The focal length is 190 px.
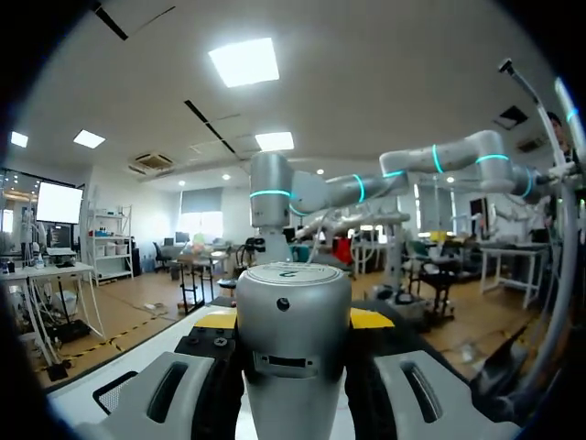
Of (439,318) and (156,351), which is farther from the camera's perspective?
(439,318)

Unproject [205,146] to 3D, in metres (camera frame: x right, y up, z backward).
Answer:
(-1.663, 1.456, -3.014)

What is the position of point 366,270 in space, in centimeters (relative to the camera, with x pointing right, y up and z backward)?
(173.9, -111.1, -458.6)

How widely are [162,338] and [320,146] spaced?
357.8 centimetres

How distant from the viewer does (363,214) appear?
4.817ft

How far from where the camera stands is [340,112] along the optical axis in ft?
7.415

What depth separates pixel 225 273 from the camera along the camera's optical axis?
150.40 inches

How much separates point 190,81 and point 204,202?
3956 millimetres

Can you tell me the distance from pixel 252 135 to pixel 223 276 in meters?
2.831

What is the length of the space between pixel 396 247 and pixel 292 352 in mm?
2217

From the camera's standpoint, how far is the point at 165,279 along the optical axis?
3.660 meters

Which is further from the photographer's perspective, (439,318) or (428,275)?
(428,275)

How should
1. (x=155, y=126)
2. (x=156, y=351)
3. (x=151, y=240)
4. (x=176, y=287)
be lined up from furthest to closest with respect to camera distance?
(x=151, y=240) > (x=176, y=287) > (x=155, y=126) > (x=156, y=351)

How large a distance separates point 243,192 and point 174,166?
6.580ft

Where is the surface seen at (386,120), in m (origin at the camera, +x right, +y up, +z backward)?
(1.312, 1.560, -2.325)

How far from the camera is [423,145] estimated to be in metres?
2.866

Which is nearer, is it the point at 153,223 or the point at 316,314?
the point at 316,314

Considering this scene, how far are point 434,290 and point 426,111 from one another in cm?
271.7

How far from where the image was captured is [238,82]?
1.532m

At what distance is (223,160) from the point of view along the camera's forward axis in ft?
12.509

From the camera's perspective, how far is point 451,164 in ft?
1.465

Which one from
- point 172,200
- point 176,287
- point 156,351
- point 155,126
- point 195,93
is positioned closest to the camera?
point 156,351

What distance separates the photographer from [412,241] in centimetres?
217.3
